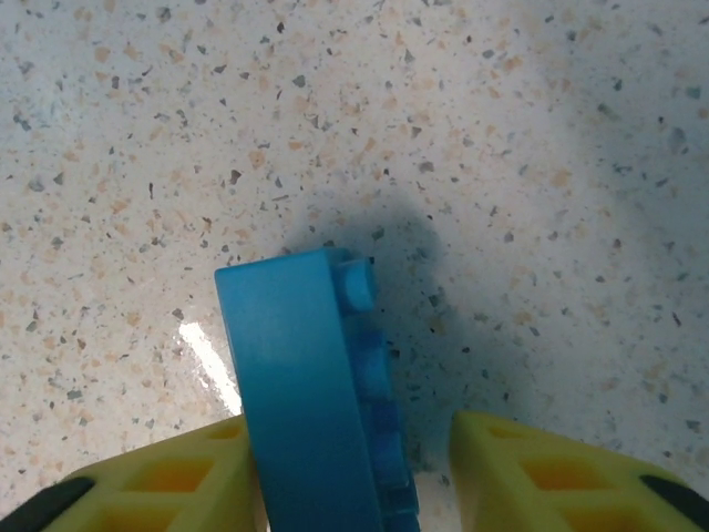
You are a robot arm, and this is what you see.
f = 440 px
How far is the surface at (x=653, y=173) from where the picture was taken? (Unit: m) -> About 0.09 metres
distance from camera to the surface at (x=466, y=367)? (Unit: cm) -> About 10 centimetres
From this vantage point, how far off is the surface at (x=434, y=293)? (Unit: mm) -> About 99 millimetres
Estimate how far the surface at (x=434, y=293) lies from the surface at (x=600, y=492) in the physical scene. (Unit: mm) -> About 50 millimetres
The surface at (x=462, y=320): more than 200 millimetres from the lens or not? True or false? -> False
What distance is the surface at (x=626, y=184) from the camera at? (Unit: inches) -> About 4 inches
